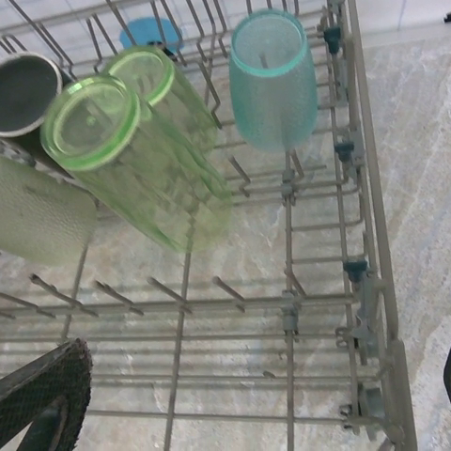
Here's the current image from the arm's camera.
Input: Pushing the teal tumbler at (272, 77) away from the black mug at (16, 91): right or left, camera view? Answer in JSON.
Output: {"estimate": "right"}
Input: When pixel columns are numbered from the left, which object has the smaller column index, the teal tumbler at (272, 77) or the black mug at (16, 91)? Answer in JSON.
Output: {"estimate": "the black mug"}
